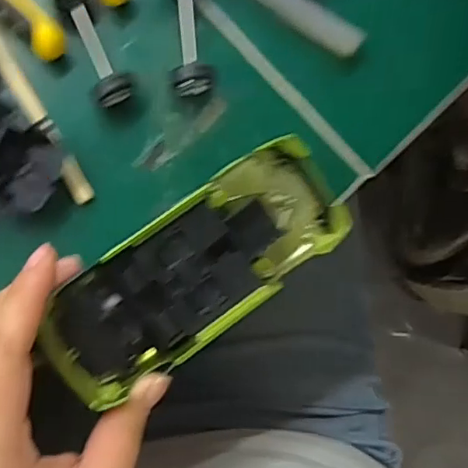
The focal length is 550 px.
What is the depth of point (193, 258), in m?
0.222
